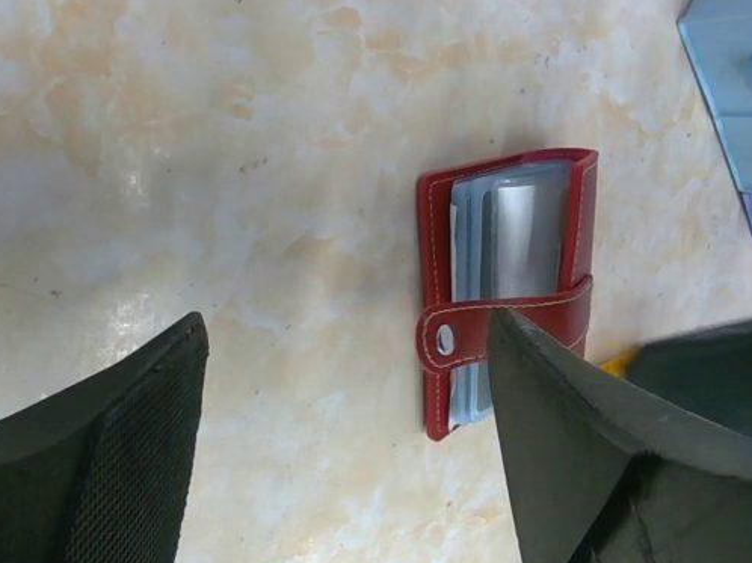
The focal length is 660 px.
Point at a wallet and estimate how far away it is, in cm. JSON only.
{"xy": [455, 319], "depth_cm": 20.4}
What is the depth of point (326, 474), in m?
0.226
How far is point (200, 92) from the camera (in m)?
0.170
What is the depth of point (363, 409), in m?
0.231
